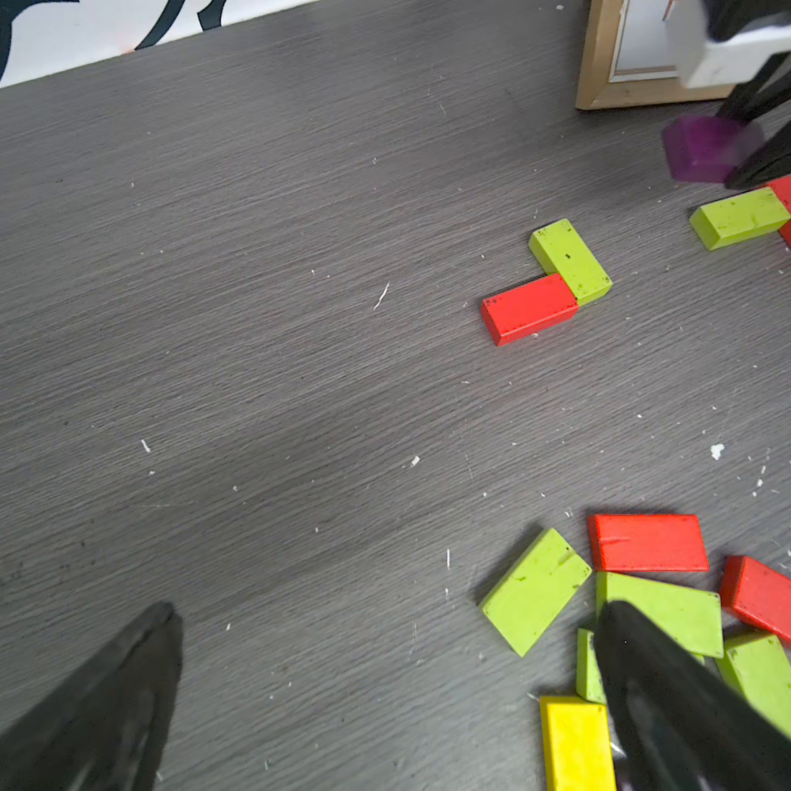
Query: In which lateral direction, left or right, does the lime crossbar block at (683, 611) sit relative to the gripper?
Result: right
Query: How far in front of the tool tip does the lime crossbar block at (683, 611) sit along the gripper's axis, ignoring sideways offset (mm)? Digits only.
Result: 94
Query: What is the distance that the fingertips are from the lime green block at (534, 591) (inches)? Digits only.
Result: 7
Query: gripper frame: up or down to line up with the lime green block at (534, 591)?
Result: down
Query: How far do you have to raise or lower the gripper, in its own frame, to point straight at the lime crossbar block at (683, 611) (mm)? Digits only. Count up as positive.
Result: -120
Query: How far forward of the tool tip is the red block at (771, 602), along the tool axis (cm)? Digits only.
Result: 10
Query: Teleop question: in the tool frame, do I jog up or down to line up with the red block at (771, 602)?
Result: down
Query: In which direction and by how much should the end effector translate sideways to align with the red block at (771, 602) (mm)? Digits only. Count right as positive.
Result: +207
